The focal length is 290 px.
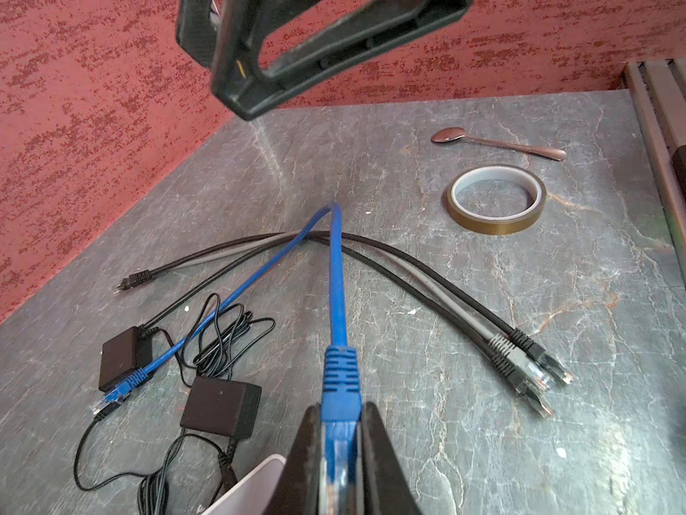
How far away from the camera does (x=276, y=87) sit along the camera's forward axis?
0.301 ft

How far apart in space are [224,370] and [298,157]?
33.6cm

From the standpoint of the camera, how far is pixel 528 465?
0.178m

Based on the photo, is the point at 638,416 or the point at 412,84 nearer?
the point at 638,416

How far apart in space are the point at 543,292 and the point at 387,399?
0.153 meters

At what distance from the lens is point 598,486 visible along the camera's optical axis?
16.5cm

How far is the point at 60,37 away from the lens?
41.9cm

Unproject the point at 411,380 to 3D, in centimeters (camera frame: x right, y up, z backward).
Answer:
(5.2, -8.8, -22.3)

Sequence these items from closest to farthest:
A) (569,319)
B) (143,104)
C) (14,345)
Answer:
(569,319) → (14,345) → (143,104)

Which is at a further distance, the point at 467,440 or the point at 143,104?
the point at 143,104

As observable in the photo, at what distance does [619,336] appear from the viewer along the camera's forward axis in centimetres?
20.9

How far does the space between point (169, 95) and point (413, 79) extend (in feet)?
1.571

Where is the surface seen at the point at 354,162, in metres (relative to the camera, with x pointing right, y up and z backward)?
(0.017, 0.133, -0.432)

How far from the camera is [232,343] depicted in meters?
0.280

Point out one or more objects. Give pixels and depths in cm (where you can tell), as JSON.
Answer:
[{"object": "blue network cable", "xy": [335, 267]}, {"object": "spoon", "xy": [497, 143], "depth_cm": 37.3}]

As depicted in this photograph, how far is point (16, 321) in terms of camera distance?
38.6 cm

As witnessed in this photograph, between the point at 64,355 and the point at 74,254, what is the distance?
22.4 cm

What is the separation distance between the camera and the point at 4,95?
1.243ft
